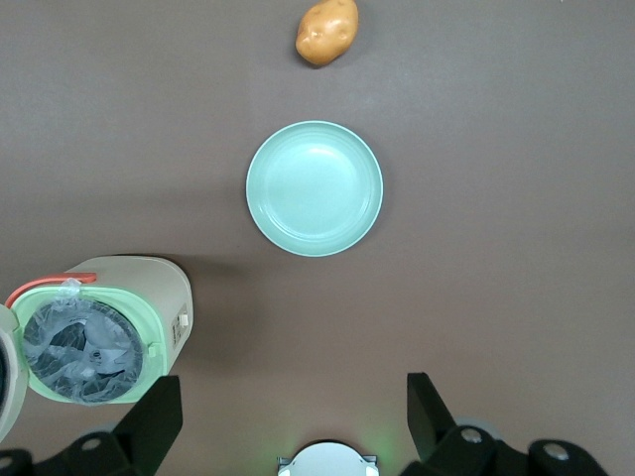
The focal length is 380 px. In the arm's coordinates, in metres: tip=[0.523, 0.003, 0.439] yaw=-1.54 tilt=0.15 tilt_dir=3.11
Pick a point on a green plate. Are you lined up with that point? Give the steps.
Green plate: at (314, 178)
Going straight down, the gripper lands at: (318, 194)
Offset right in the picture: about -0.006 m
Offset up in the picture: about 0.025 m
Picture right, in the arm's axes = (cos(yaw), sin(yaw)) = (cos(-1.54), sin(-1.54)) = (0.031, -1.000)
Picture up, in the arm's axes = (-sin(yaw), cos(yaw)) = (1.000, 0.031)
Move = offset right * picture right + offset up * picture up = -0.006 * (0.031, -1.000) + 0.025 * (1.000, 0.031) = (0.025, 0.007) m
New position = tip + move = (0.523, 0.003) + (0.025, 0.007) = (0.548, 0.010) m
Length of the move = sqrt(0.025^2 + 0.007^2) = 0.026 m
Lined up (within 0.02 m)? 0.026 >= 0.02, so no
